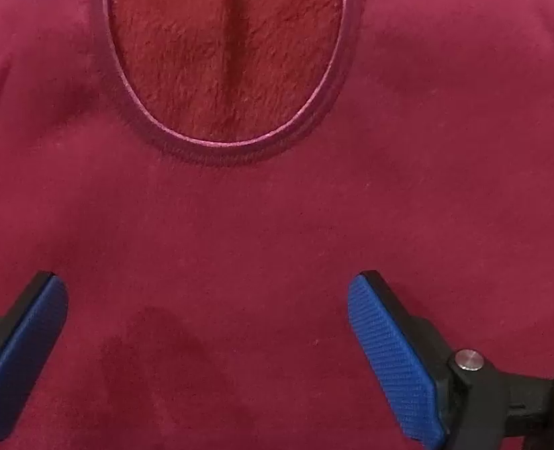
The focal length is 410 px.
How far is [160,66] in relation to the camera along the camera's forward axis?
0.143m

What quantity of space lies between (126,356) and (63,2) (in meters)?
0.147

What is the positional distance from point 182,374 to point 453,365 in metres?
0.078

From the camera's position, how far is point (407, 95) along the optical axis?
0.136 metres

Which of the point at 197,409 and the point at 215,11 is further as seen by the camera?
the point at 215,11

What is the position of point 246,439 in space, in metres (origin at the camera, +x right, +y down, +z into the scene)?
(-0.007, 0.066, 0.115)

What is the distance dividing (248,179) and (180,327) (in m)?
0.052

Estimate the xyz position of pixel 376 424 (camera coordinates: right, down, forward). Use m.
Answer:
(0.032, 0.061, 0.113)

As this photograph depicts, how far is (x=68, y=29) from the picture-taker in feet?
0.464

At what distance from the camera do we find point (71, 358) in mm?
118

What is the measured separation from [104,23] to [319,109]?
0.094 metres

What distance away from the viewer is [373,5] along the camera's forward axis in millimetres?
137

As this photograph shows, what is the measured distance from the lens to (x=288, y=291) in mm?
125

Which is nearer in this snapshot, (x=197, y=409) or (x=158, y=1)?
(x=197, y=409)

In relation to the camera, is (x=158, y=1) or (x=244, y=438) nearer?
(x=244, y=438)

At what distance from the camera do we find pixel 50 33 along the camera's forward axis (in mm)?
141

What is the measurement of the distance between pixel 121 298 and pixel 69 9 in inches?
4.84

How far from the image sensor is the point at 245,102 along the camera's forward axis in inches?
5.66

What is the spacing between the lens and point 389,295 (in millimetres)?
104

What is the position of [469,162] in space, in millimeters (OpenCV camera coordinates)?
(67, -19, 131)

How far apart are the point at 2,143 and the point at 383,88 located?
152 mm
